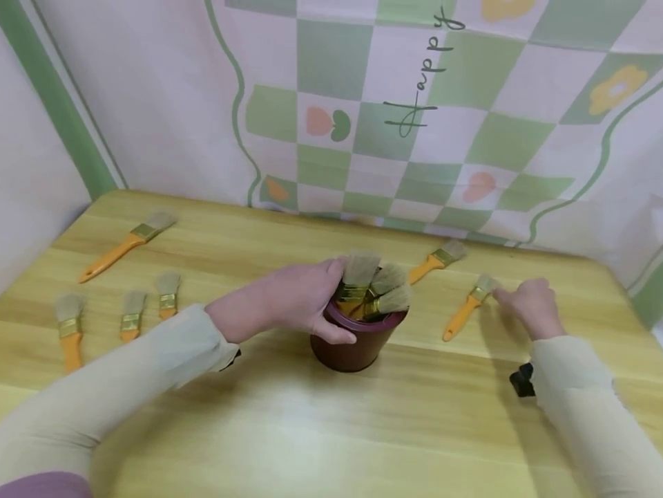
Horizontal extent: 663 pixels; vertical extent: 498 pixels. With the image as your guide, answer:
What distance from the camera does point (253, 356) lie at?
17.42 inches

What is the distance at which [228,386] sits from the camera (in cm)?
41.4

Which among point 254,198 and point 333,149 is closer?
point 333,149

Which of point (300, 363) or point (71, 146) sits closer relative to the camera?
point (300, 363)

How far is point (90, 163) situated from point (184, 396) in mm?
461

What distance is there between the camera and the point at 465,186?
529 millimetres

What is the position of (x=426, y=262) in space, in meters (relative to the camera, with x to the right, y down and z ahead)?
(0.170, 0.026, 0.599)

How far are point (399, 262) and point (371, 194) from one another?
0.142 meters

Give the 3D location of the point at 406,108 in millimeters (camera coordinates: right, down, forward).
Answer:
(97, -203, 431)

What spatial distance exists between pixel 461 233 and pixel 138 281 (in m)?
0.591

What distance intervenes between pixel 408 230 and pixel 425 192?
13.6cm

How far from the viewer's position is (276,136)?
49.9 cm

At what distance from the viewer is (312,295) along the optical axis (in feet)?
1.115

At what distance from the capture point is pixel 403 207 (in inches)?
23.07

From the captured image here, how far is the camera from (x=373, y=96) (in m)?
0.418

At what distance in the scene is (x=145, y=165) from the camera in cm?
60.2

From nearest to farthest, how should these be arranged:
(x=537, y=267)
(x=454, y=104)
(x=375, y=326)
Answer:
(x=375, y=326), (x=454, y=104), (x=537, y=267)

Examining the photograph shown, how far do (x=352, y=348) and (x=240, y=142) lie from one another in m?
0.395

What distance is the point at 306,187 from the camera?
580mm

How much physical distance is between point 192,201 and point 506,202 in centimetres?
57.5

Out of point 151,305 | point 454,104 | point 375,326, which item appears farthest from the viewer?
point 151,305

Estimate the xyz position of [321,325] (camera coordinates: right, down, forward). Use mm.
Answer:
(-11, 89, 346)

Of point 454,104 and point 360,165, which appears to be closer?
point 454,104
